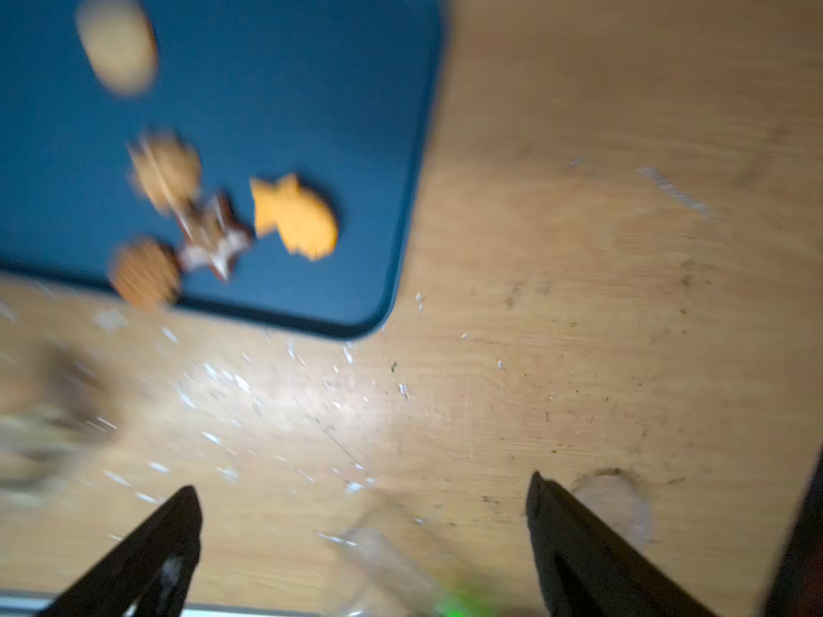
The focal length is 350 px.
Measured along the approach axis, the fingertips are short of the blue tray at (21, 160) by 17.6 centimeters.
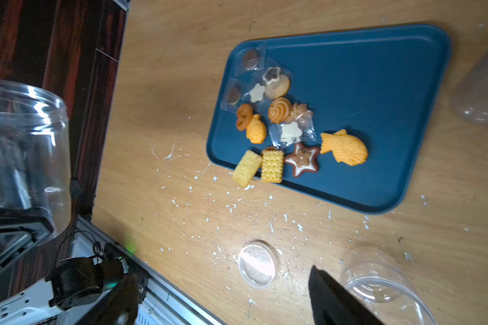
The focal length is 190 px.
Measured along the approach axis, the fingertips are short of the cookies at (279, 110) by 25.2 centimeters.
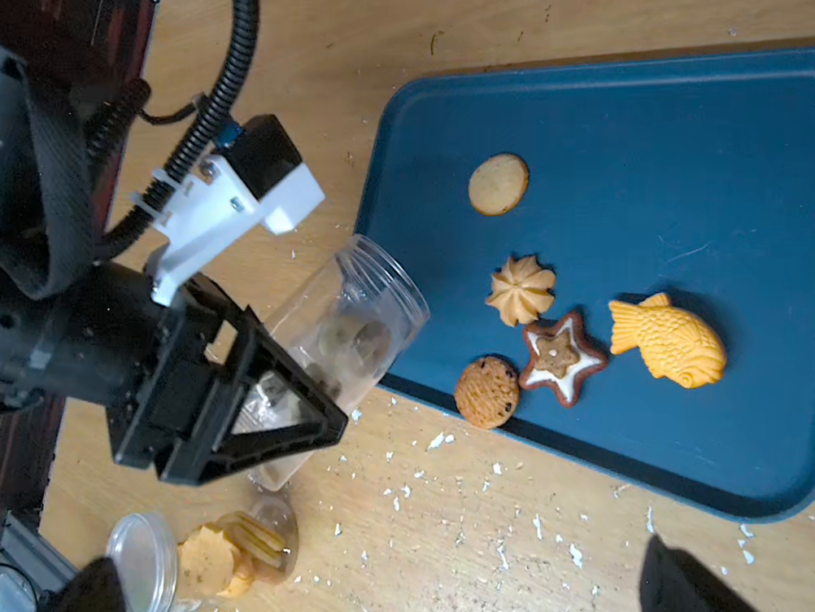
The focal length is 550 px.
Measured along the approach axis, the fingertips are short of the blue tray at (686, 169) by 23.7 centimeters.
